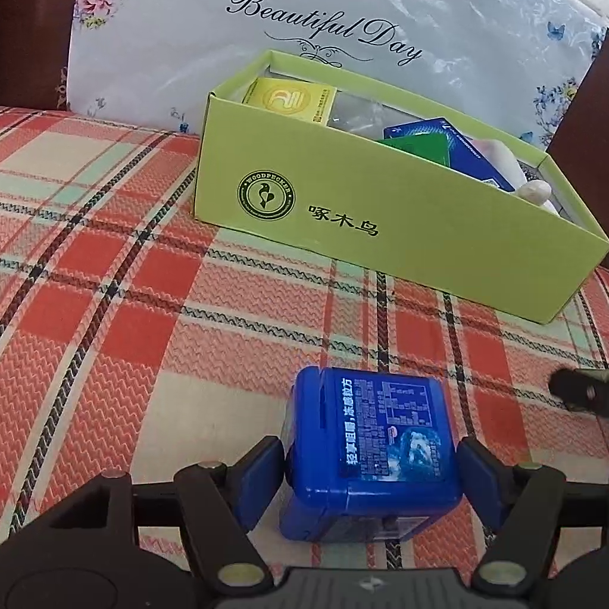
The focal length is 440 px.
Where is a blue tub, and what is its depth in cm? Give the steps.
Position in the image: (374, 450)
Edge pixels: (285, 452), (456, 460)
Size in pixels = √((456 − 285)² + (460 − 452)²) = 171 px
Physical size ≈ 5.3 cm
Depth = focal length × physical size / size in pixels = 440 × 5.3 / 171 = 13.6 cm
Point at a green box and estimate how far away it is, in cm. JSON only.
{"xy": [395, 221], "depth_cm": 26.8}
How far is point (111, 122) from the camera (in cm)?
32.8
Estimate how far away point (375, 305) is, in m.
0.273
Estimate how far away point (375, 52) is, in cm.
32.3
